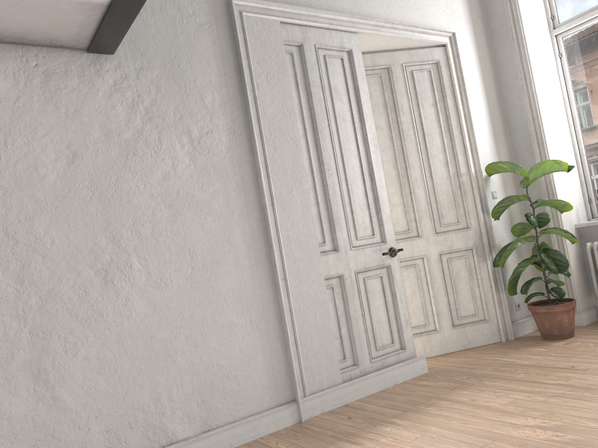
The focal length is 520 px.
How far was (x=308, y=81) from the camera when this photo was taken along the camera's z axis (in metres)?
3.92

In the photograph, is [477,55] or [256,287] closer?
[256,287]

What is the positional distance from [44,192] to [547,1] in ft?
16.6

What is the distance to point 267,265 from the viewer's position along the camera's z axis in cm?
347

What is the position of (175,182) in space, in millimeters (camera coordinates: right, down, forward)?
(-763, -282, 3199)

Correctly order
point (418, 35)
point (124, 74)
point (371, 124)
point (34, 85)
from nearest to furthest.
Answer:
point (34, 85)
point (124, 74)
point (371, 124)
point (418, 35)

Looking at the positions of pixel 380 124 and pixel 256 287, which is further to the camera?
pixel 380 124

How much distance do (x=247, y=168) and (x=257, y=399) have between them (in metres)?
1.51

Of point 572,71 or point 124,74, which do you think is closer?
point 124,74

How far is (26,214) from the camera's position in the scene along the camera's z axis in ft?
8.92

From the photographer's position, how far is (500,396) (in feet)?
10.6

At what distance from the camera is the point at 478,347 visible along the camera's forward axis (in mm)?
4671

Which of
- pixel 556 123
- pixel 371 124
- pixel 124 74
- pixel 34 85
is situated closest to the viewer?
pixel 34 85

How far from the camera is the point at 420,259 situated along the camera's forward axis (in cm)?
467

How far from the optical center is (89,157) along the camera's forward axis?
2.94 meters

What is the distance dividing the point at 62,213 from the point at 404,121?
10.2 ft

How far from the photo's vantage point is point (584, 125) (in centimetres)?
511

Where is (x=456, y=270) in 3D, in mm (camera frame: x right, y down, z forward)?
(1443, 383, 4731)

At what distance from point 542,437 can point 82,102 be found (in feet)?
9.90

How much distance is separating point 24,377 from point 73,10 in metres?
1.85

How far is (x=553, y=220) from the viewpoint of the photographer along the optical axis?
4.93 meters

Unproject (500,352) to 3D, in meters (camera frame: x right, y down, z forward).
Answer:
(1.69, 1.04, 4.34)

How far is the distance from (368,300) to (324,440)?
1236 millimetres
